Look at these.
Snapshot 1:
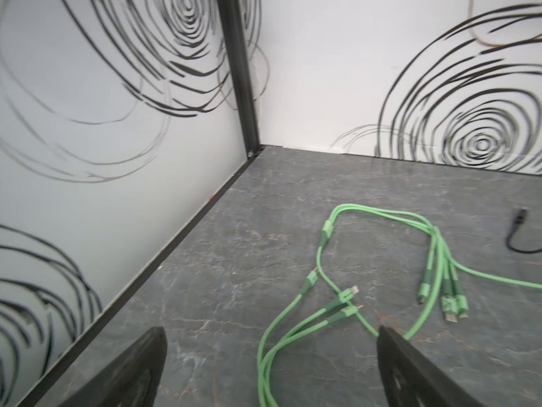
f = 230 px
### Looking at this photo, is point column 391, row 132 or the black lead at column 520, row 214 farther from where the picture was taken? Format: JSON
{"value": "point column 391, row 132"}

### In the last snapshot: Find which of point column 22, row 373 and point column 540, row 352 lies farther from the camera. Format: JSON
{"value": "point column 22, row 373"}

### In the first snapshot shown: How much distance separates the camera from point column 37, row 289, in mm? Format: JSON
{"value_mm": 239}

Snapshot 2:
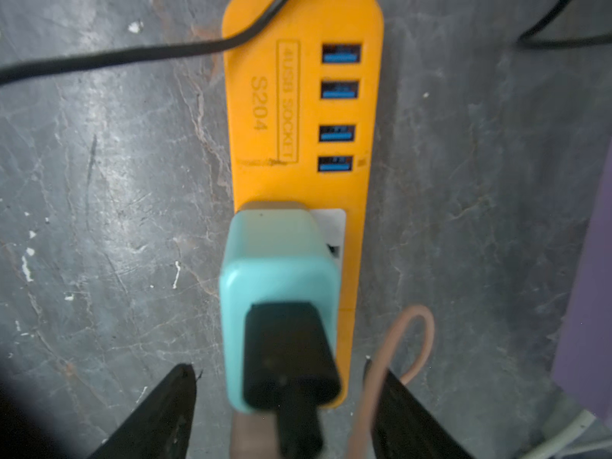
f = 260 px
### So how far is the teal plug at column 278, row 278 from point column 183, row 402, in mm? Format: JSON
{"value_mm": 61}

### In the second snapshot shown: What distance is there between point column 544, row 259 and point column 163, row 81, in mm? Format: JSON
{"value_mm": 211}

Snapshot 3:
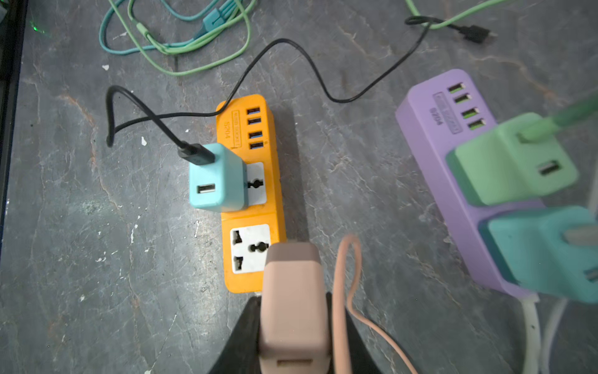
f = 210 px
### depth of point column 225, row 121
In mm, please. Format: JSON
{"value_mm": 192}

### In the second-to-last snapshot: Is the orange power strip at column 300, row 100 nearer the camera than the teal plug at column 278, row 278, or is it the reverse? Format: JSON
{"value": "teal plug"}

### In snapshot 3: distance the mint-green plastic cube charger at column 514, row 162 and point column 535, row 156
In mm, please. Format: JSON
{"value_mm": 8}

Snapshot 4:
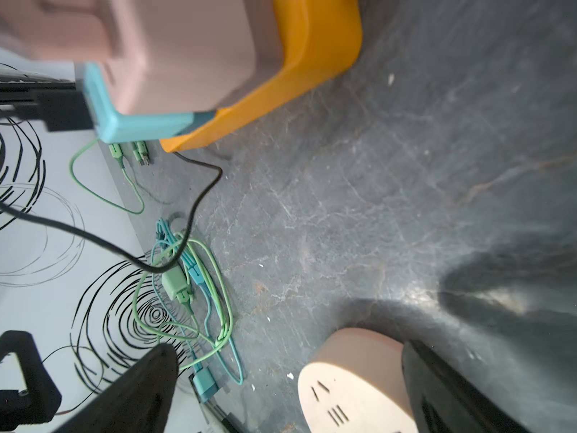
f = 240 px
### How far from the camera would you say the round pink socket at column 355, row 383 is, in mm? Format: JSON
{"value_mm": 110}

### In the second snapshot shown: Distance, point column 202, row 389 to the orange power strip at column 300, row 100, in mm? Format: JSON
{"value_mm": 164}

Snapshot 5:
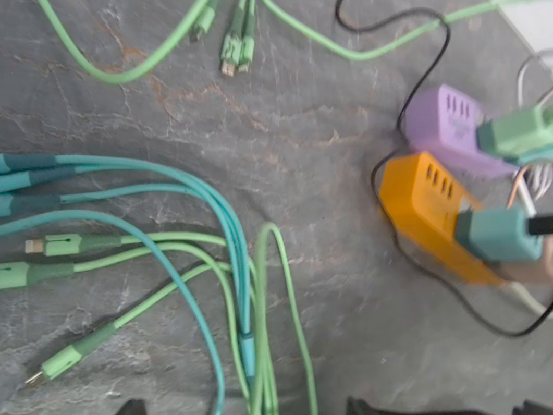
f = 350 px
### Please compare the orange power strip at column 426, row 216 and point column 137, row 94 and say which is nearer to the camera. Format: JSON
{"value": "point column 137, row 94"}

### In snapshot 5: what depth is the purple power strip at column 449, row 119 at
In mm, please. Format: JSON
{"value_mm": 310}

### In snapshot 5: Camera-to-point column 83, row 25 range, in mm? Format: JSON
{"value_mm": 165}

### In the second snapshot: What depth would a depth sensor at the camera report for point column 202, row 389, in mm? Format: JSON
{"value_mm": 155}

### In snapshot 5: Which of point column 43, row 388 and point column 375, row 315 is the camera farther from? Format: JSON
{"value": "point column 375, row 315"}

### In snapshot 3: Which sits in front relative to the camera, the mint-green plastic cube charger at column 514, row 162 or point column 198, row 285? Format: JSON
{"value": "mint-green plastic cube charger at column 514, row 162"}

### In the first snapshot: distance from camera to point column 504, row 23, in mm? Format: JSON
{"value_mm": 308}

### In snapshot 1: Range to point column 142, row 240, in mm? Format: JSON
{"value_mm": 338}

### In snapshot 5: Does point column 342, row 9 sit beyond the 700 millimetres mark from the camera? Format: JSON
{"value": false}

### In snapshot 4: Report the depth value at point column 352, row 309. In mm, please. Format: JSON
{"value_mm": 138}

